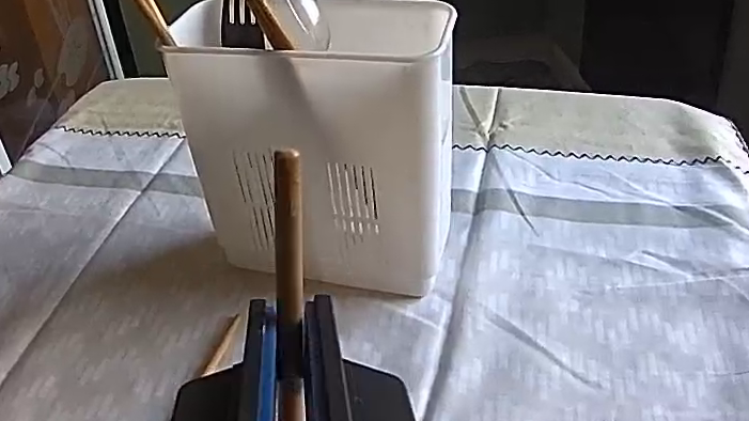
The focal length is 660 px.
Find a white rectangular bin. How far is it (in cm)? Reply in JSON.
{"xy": [364, 108], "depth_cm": 29.4}
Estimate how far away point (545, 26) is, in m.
1.886
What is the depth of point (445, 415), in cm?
29.8
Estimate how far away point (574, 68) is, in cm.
173.3
